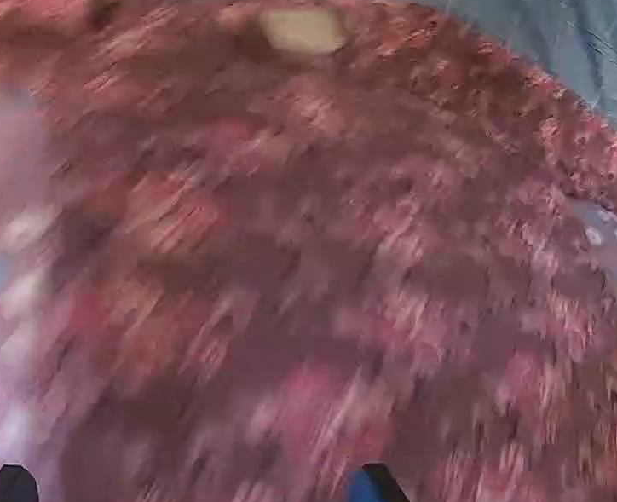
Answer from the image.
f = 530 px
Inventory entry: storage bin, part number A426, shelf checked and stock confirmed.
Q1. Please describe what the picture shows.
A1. The picture shows a motion-blurred view of a mottled red, pink and maroon surface with a pale object near the top, a grey-blue surface at the upper right and dark gripper tips along the bottom edge.

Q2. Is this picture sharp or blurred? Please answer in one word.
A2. Blurred

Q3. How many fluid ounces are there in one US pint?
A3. There are 16 US fluid ounces in one US pint.

Q4. Compare the depth of point (412, 423) and point (536, 124); which is closer to the camera?
A4. Point (412, 423), it seems.

Q5. Less than 20 in from the camera: is that where point (331, 464) is? (Y/N)
A5. Y.

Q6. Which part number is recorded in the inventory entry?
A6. Part number A426

Q7. Please tell me the depth of the spot seen at (304, 254) as seen from the camera.
A7. 10.9 in from the camera.

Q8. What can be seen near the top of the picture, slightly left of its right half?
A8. It is a pale beige, rounded object that cannot be clearly identified.

